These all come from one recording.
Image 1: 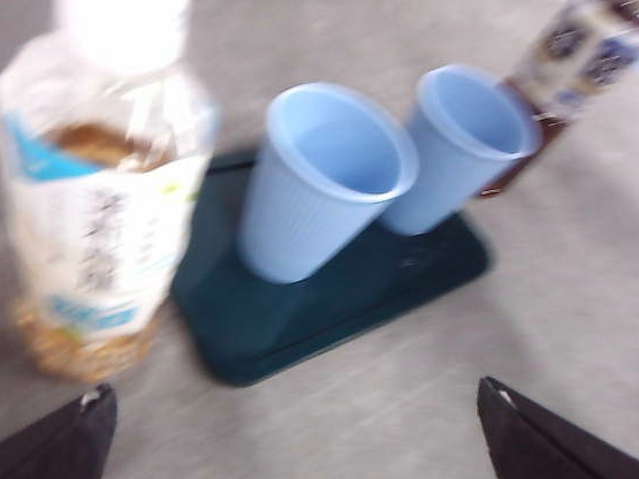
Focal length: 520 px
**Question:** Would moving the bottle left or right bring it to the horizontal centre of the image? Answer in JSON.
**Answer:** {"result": "left"}

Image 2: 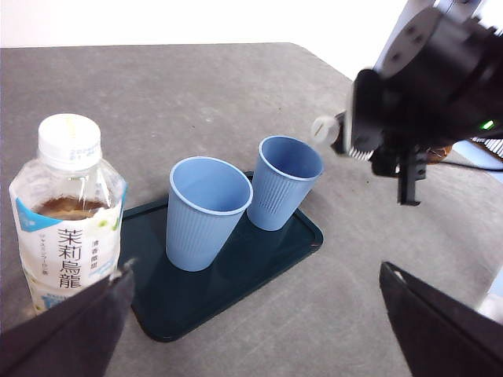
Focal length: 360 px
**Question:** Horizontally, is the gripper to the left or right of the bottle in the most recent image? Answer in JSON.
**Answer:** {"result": "right"}

